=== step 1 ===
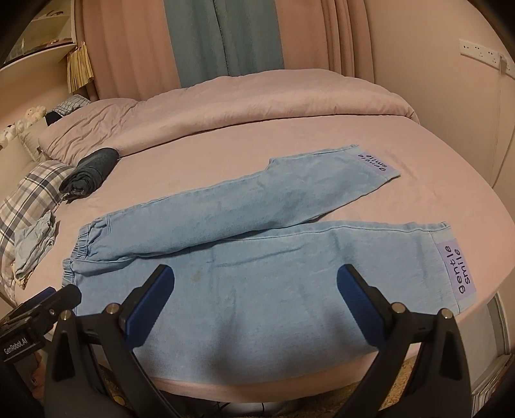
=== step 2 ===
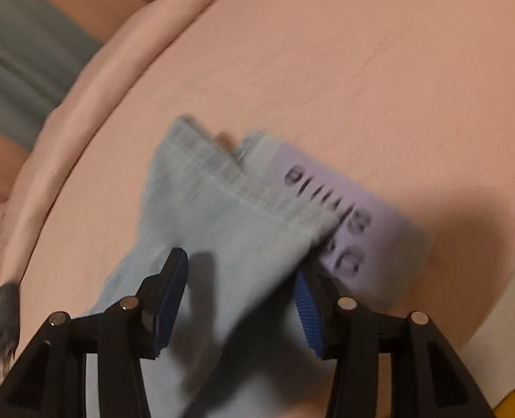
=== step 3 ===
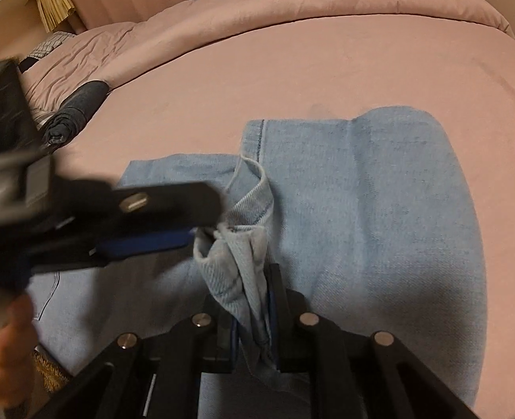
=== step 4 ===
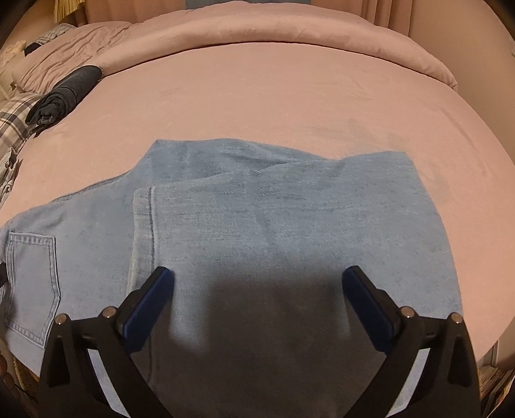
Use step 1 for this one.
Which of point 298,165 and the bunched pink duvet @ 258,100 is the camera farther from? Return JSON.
{"estimate": "bunched pink duvet @ 258,100"}
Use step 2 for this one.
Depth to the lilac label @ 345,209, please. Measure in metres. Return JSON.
{"estimate_m": 0.117}
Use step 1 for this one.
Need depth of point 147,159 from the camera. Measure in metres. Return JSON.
{"estimate_m": 0.566}
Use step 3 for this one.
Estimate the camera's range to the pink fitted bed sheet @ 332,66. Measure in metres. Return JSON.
{"estimate_m": 0.260}
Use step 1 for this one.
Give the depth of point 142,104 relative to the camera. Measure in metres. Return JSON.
{"estimate_m": 1.040}
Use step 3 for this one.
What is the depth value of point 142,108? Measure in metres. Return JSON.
{"estimate_m": 0.389}
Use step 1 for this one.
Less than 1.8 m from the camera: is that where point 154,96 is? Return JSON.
{"estimate": true}
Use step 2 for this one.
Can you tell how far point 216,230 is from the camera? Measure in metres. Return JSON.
{"estimate_m": 0.140}
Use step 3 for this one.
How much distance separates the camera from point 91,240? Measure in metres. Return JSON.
{"estimate_m": 0.071}
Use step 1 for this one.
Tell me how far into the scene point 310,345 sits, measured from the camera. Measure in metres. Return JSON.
{"estimate_m": 0.155}
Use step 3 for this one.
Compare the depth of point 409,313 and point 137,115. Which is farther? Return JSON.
{"estimate": "point 137,115"}
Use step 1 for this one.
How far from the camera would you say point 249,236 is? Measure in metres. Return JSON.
{"estimate_m": 0.263}
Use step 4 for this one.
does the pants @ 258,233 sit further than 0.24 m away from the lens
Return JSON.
{"estimate": false}
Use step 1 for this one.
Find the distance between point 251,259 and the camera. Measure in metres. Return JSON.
{"estimate_m": 0.240}
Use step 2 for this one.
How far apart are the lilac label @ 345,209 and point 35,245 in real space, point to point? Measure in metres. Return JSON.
{"estimate_m": 0.866}
